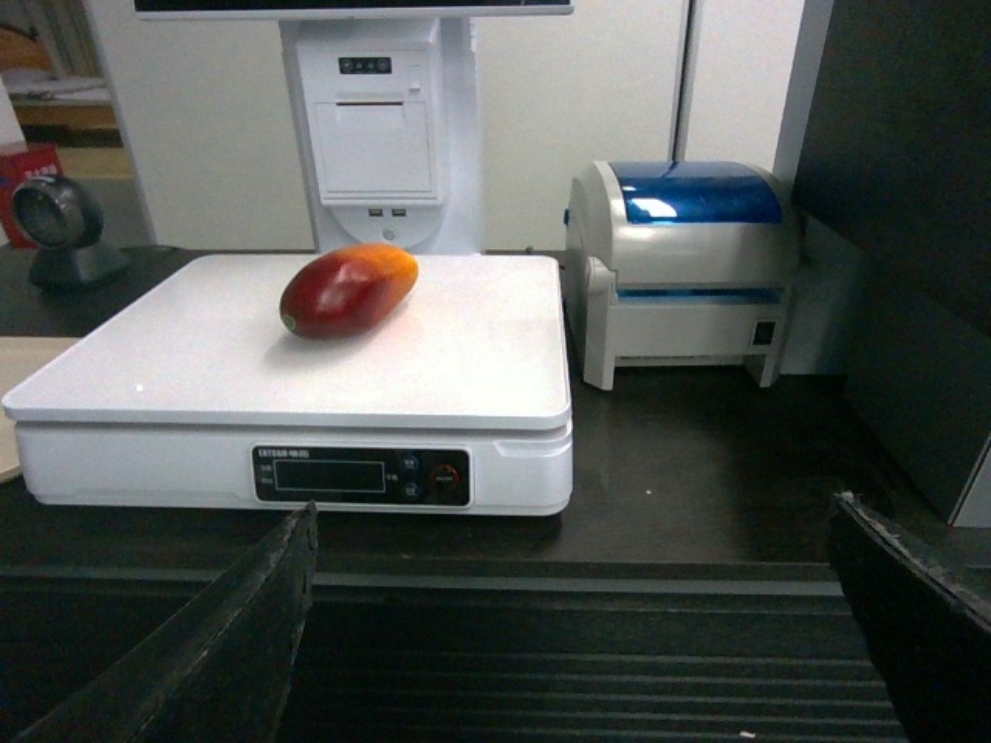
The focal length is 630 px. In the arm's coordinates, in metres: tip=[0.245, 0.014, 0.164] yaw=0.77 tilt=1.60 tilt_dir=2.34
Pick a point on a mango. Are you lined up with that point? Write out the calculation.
Mango: at (349, 288)
Where the gripper would land if it went straight down: below the image
Gap right in the image ≈ -0.119 m
Gap up in the image ≈ 0.320 m
Image right, in the arm's axes = (cos(yaw), sin(yaw)) = (cos(0.77), sin(0.77)) = (0.718, 0.696)
Image up, in the arm's axes = (-sin(yaw), cos(yaw)) = (-0.696, 0.718)
Move = gap right · image right + gap up · image up = -0.119 · (0.718, 0.696) + 0.320 · (-0.696, 0.718) = (-0.308, 0.147) m
New position = tip + move = (0.245, 0.014) + (-0.308, 0.147) = (-0.063, 0.161) m
Length of the move = √((-0.308)² + 0.147²) = 0.341 m
Lined up (within 0.02 m)? 0.341 ≥ 0.02, so no
